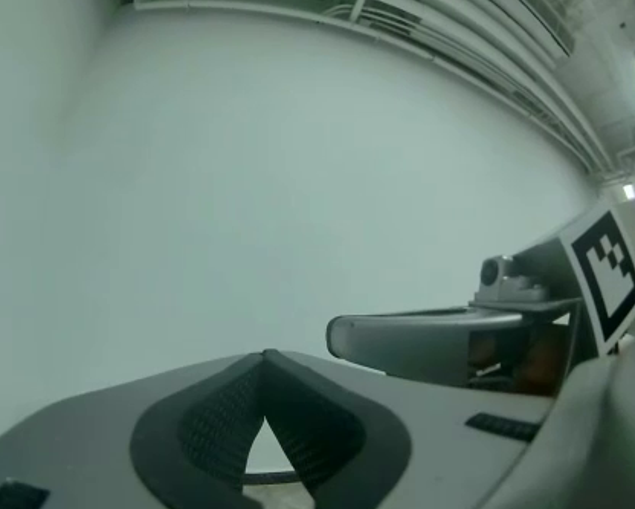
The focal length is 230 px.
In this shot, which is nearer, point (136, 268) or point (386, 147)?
point (136, 268)

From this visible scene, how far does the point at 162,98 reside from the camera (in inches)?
27.31

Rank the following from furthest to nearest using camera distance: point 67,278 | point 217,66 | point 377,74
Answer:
point 377,74, point 217,66, point 67,278

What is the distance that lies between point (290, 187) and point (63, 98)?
1.095m

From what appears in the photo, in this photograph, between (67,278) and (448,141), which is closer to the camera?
(67,278)

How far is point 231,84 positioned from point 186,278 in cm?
84.1

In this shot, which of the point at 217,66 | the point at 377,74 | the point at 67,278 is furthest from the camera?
the point at 377,74

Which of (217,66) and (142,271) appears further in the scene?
(217,66)

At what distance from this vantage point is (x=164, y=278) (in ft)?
2.255

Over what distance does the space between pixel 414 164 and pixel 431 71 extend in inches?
29.65

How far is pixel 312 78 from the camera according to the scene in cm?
91.7

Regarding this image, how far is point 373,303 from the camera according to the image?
37.14 inches

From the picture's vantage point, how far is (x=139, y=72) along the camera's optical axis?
650mm

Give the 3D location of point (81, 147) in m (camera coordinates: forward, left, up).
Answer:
(0.566, 0.940, 0.453)

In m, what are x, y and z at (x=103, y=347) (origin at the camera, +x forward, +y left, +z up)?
(0.590, 0.781, -0.375)

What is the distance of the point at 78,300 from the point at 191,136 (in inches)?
31.41

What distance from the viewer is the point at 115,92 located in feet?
2.009

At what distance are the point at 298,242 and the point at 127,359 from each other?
798 mm

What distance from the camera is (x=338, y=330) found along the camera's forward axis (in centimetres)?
12.9

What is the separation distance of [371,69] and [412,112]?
308 mm

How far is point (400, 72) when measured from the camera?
1.096 meters

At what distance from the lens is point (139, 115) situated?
660mm

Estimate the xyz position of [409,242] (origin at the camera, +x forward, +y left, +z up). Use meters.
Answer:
(1.020, -0.406, 0.051)
